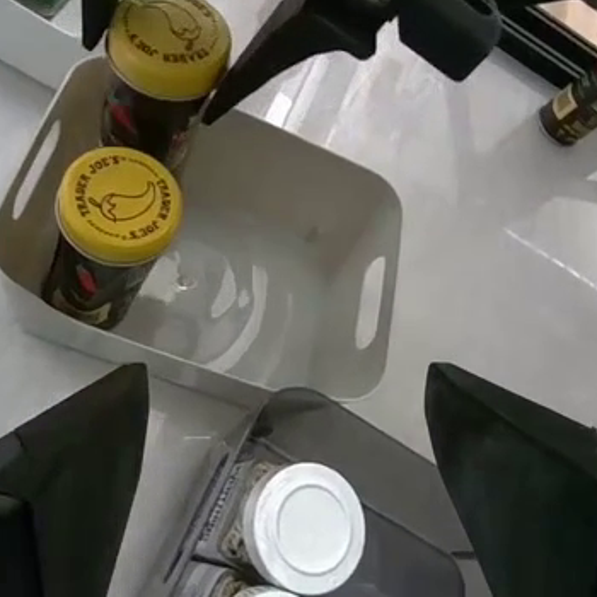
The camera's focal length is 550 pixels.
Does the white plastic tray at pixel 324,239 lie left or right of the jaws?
My answer: right.
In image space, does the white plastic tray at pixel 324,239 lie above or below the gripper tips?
In the shot, the white plastic tray at pixel 324,239 is above the gripper tips.
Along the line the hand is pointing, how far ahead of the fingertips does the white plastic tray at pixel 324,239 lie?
Something like 26.1 centimetres.
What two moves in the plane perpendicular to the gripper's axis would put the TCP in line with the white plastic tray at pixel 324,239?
You'd move 4.3 centimetres to the right and 3.6 centimetres down.
